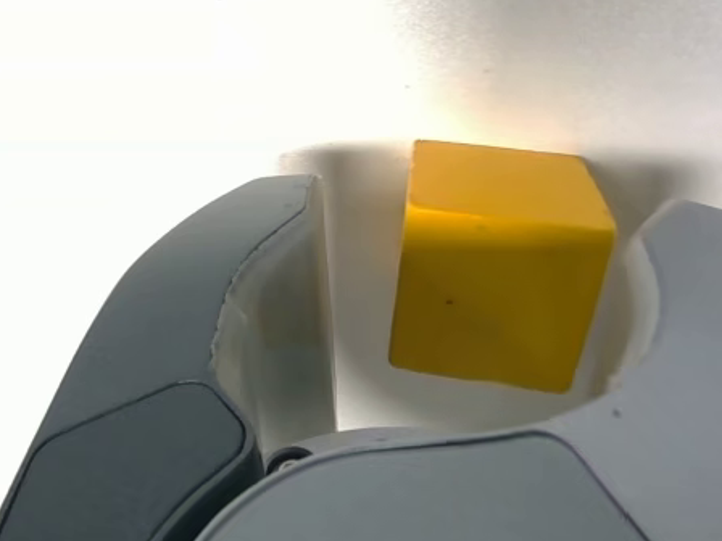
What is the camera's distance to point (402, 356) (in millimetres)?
135

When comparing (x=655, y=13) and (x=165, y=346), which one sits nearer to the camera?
(x=165, y=346)

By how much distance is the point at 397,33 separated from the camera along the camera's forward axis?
0.473 ft

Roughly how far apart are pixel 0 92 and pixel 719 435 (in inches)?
7.00

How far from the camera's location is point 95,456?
0.067m

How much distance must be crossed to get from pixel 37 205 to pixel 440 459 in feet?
0.531

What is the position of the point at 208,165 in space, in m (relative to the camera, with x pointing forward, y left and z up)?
(0.167, 0.041, 0.029)

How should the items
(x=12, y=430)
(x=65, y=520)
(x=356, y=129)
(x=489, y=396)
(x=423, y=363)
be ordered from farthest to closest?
(x=12, y=430) > (x=489, y=396) > (x=356, y=129) > (x=423, y=363) > (x=65, y=520)

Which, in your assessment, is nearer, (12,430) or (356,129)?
(356,129)

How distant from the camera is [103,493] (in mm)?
64

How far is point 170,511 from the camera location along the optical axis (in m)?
0.062

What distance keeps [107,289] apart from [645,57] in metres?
0.161

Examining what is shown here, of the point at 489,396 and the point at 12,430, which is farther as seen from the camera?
the point at 12,430

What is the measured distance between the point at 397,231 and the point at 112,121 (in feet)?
0.271

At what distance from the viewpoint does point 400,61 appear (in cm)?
14.8

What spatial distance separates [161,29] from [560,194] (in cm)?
10.1

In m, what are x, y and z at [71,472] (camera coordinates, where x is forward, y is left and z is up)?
(0.066, 0.031, -0.022)

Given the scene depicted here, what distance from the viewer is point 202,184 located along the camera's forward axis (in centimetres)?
17.0

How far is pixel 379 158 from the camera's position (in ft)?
0.527

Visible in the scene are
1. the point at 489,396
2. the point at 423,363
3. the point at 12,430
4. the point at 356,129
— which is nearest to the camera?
the point at 423,363

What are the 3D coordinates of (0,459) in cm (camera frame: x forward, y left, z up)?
(24.3, 14.4, -7.6)

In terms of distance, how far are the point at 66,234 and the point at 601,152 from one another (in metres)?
0.151

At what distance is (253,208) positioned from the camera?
0.346ft
